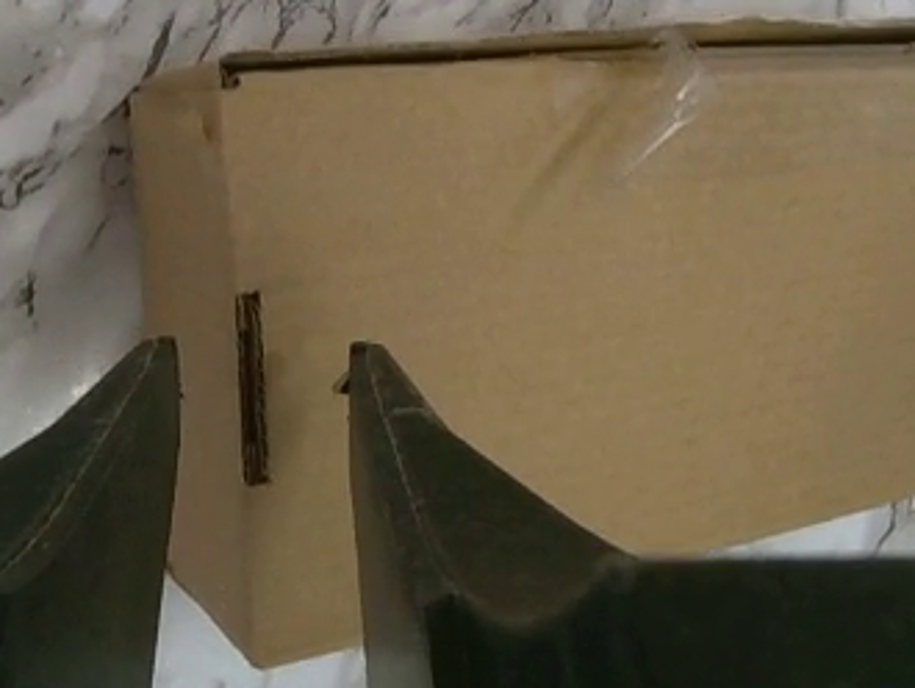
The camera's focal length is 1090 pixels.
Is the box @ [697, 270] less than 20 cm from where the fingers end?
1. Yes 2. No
1
